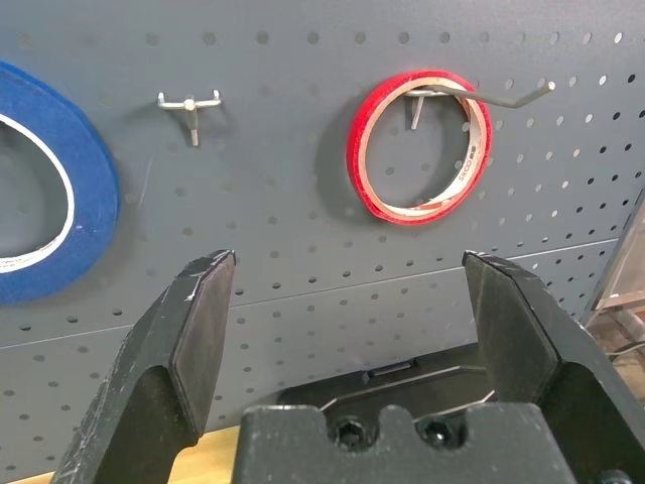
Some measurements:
The camera sees the surface at column 502, row 410 at a depth of 0.061 meters.
Seen from the camera, of the surface at column 612, row 284 and the surface at column 40, row 231 the further one is the surface at column 612, row 284.
From the surface at column 367, row 367 to the surface at column 502, row 410 it is 0.288 meters.
The depth of the surface at column 275, row 282 is 0.267 meters.
Seen from the camera, the surface at column 33, row 313 lies at a depth of 0.228 meters.
The z-distance from the camera to the surface at column 413, row 98 is 0.230 meters.
